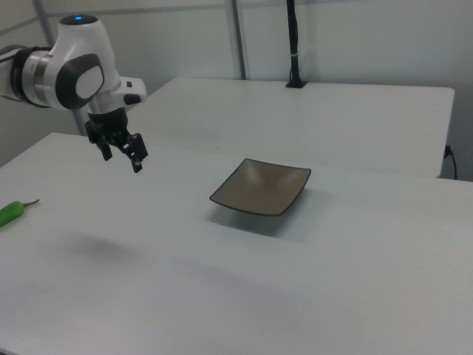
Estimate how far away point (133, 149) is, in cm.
95.8
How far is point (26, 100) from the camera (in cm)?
81.0
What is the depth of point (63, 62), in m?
0.759
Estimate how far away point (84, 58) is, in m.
0.786
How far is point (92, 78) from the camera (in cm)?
79.4
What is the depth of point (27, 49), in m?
0.799
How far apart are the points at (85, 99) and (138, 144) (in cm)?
19.3
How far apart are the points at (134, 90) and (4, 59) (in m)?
0.234
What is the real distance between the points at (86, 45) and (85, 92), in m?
0.085
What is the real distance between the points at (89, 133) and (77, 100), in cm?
24.0
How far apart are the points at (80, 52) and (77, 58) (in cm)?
1.7
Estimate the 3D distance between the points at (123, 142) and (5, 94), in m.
0.249
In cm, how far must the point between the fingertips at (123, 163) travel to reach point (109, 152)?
4.6
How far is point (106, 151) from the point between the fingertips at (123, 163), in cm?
4.9
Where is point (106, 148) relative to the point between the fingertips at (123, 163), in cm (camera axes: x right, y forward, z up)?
-3.8, 0.0, 3.6
